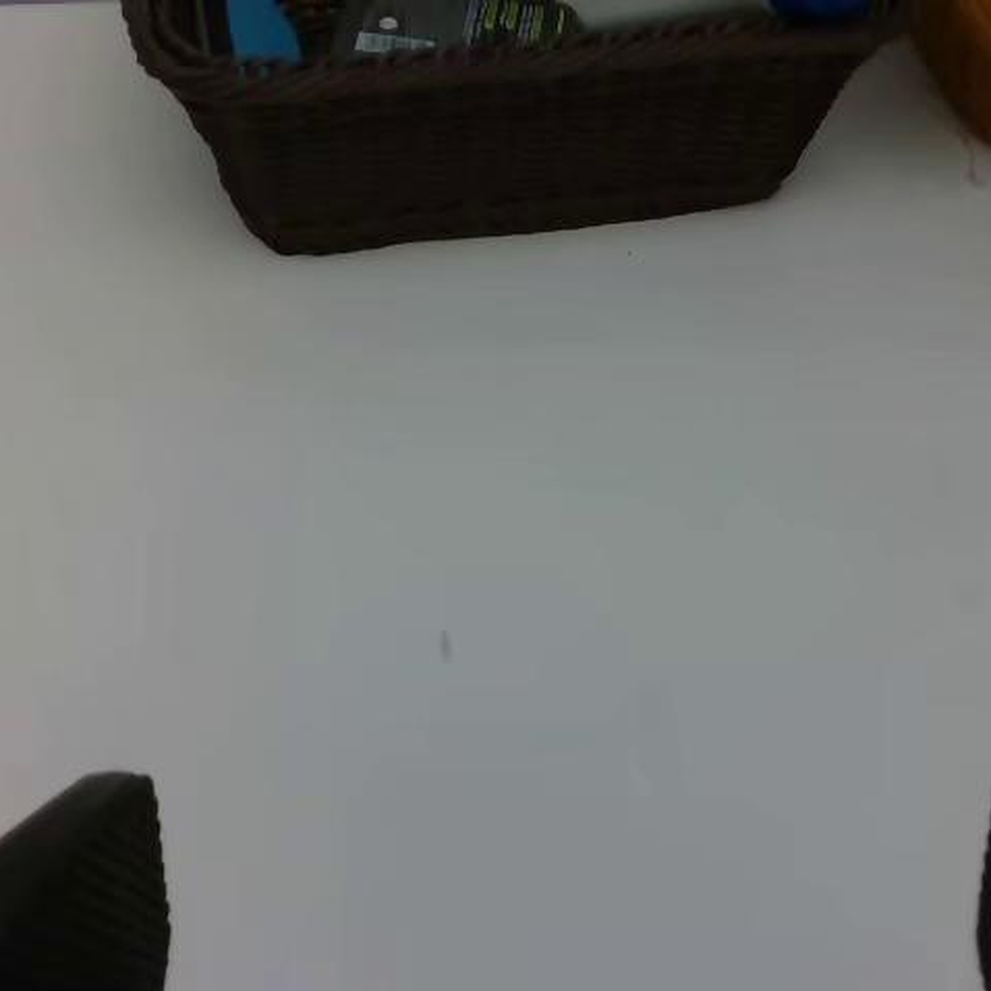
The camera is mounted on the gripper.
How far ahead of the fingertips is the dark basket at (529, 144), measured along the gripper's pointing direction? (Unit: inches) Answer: 16in.
